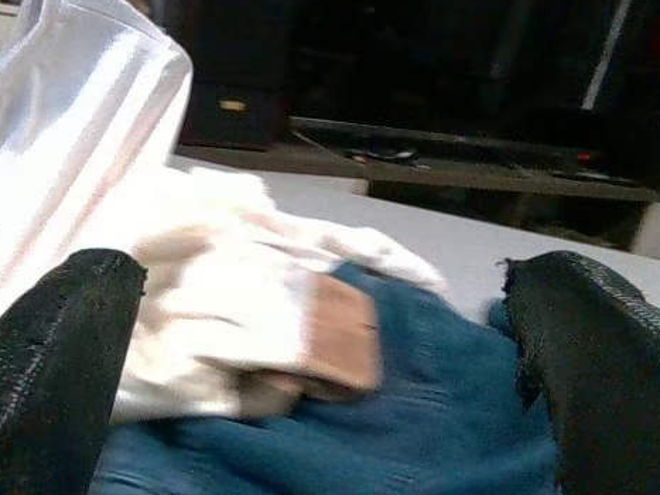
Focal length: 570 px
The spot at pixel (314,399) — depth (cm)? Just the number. 29.5
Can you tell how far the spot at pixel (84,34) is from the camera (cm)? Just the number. 26.2
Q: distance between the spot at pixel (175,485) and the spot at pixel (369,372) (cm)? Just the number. 12.0
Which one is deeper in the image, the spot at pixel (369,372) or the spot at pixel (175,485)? spot at pixel (369,372)
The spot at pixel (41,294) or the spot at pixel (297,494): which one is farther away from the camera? spot at pixel (297,494)
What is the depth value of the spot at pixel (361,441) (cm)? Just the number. 27.8
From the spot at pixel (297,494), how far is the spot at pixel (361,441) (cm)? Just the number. 6.7
